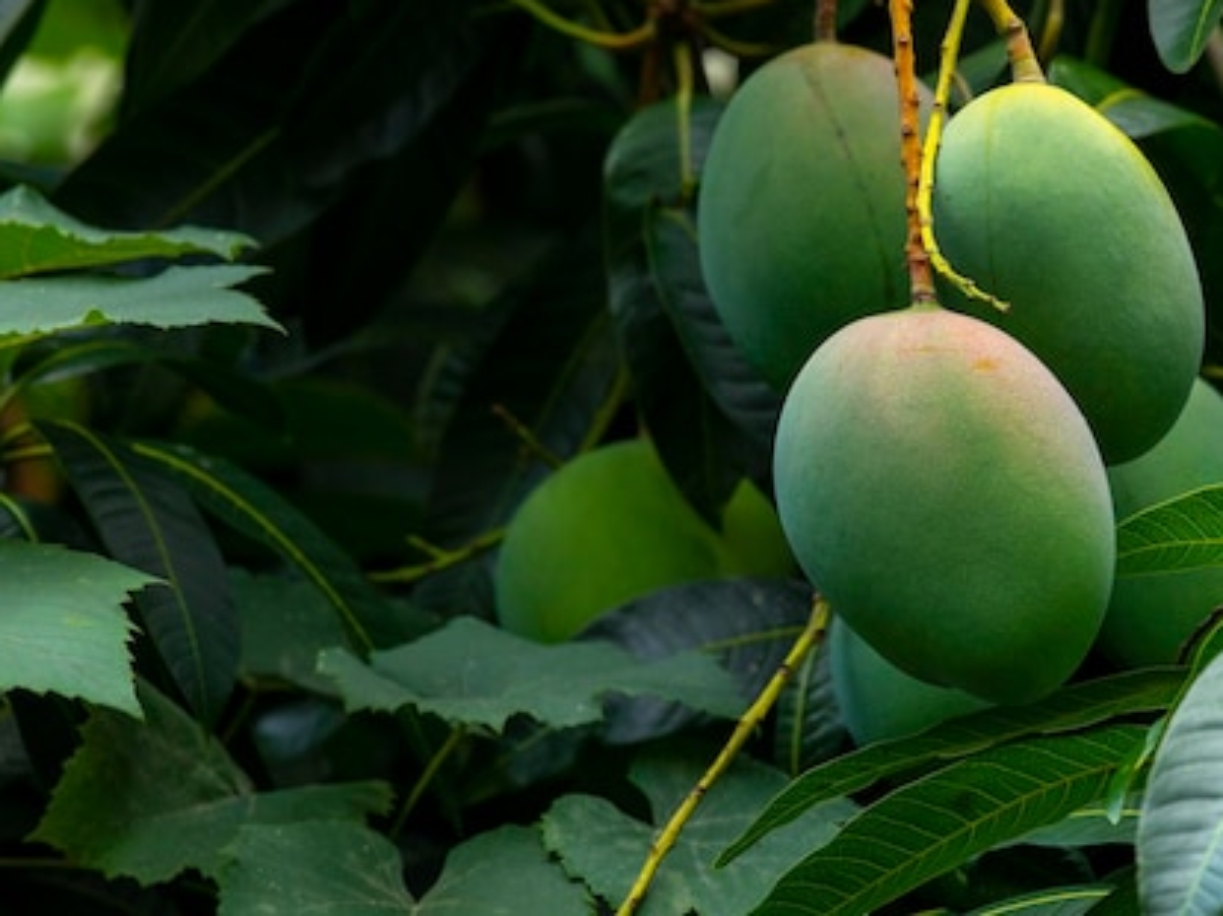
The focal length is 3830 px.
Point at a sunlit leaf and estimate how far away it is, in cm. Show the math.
Pixel: (521, 678)
Opposite edges: (320, 672), (737, 689)
Size in the image = √((737 − 320)² + (689 − 672)²) = 417 px
True size ≈ 13.2 cm
Depth = focal length × true size / size in the image = 3830 × 13.2 / 417 = 121.2 cm
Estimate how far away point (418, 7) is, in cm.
143.7
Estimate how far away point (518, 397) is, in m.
1.476
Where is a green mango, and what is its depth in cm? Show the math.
Pixel: (949, 500)
Opposite edges: (849, 326), (1053, 687)
Size in the image = √((1053 − 849)² + (687 − 326)²) = 415 px
True size ≈ 10.6 cm
Depth = focal length × true size / size in the image = 3830 × 10.6 / 415 = 97.8 cm
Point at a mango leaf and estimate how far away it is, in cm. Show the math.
Pixel: (961, 740)
Opposite edges: (719, 858), (1180, 675)
Size in the image = √((1180 − 719)² + (858 − 675)²) = 496 px
True size ≈ 13.5 cm
Depth = focal length × true size / size in the image = 3830 × 13.5 / 496 = 104.2 cm
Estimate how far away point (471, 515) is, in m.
1.466
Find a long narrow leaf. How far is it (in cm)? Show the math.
Pixel: (160, 554)
Opposite edges: (75, 424), (228, 695)
Size in the image = √((228 − 75)² + (695 − 424)²) = 311 px
True size ≈ 10.3 cm
Depth = focal length × true size / size in the image = 3830 × 10.3 / 311 = 126.8 cm
